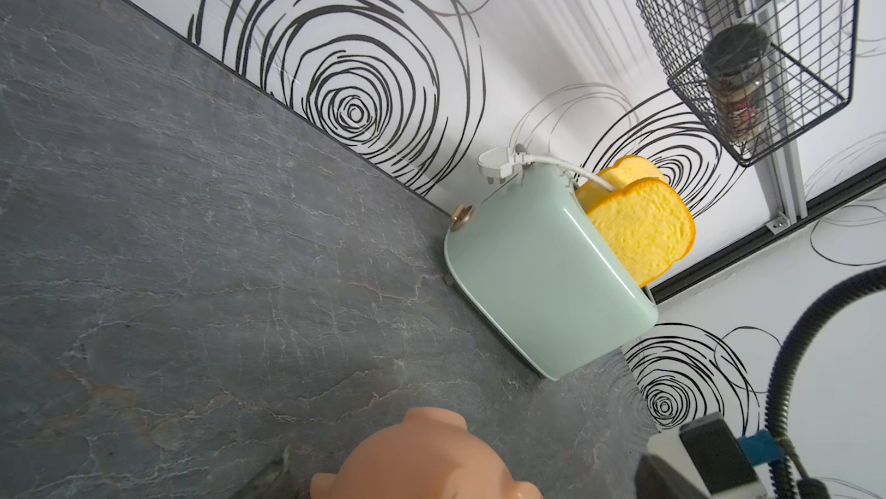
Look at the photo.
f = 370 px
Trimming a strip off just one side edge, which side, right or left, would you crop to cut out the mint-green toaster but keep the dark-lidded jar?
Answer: left
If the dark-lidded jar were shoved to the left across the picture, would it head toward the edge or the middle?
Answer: the middle
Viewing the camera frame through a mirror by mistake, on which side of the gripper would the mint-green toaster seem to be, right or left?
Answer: left
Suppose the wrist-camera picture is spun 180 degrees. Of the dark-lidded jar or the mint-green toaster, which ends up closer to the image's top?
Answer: the mint-green toaster
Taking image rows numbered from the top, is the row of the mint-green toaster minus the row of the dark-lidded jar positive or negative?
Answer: positive
